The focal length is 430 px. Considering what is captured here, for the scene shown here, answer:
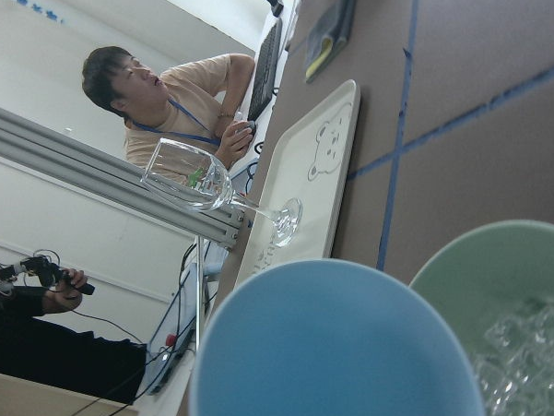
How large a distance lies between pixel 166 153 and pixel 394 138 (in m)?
0.258

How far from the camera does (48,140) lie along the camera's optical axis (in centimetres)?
63.0

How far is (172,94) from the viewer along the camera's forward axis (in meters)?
1.491

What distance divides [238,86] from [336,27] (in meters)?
0.993

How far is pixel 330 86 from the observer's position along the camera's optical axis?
0.657m

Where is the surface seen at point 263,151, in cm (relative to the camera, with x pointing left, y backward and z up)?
(2.7, -82.8, 10.9)

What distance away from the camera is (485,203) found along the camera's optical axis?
310 mm

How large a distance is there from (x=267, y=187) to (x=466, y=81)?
0.377m

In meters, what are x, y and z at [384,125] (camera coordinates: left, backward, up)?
(-0.119, -0.472, 0.091)

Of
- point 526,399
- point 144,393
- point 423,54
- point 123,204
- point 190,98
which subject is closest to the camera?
point 526,399

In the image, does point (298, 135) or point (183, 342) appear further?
point (183, 342)

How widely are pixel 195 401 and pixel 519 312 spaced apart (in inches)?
7.74

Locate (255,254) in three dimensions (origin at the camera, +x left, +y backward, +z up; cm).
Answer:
(3.1, -63.7, -6.8)

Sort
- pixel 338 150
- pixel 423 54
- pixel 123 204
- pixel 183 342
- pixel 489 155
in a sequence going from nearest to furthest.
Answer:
pixel 489 155 < pixel 423 54 < pixel 338 150 < pixel 123 204 < pixel 183 342

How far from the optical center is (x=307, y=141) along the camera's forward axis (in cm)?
64.8

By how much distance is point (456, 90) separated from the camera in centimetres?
38.7

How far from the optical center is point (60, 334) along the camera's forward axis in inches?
59.98

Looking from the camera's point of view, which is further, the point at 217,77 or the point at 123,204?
the point at 217,77

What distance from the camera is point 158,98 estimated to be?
135.2 centimetres

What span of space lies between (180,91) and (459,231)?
1348 mm

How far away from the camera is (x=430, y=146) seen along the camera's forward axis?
0.390m

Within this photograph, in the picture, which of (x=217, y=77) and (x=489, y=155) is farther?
(x=217, y=77)

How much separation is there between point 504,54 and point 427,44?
12.1 centimetres
